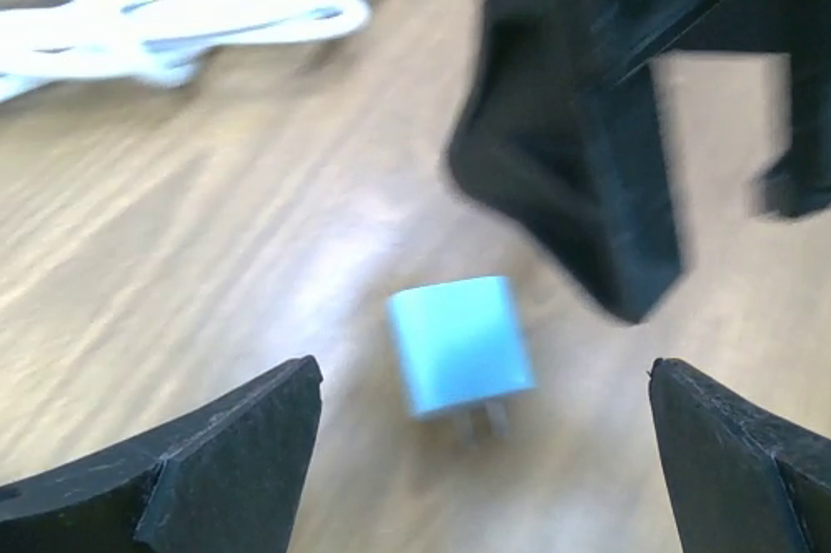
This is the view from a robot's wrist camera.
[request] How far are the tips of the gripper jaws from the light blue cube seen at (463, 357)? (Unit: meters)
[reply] About 0.070 meters.
